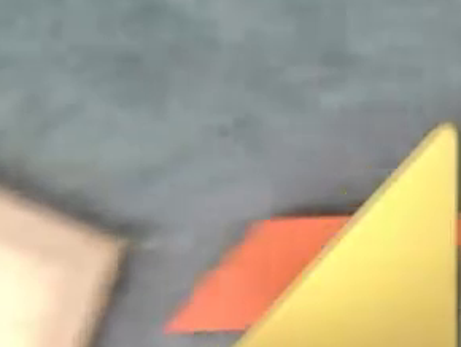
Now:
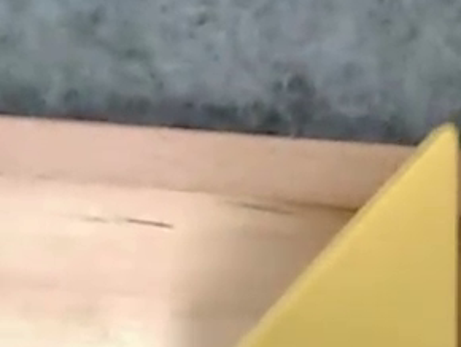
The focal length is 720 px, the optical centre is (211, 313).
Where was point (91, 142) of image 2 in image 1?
out of view
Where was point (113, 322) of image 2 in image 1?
out of view
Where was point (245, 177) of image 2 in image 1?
out of view
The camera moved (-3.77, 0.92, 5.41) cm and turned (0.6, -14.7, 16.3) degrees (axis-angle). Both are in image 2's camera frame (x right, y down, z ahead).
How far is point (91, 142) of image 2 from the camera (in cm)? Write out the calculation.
Same point in image 1: out of view, so can't triangulate
Estimated depth ≈ 12.5 cm
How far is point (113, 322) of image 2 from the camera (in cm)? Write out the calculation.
Same point in image 1: out of view, so can't triangulate
Estimated depth ≈ 14.0 cm
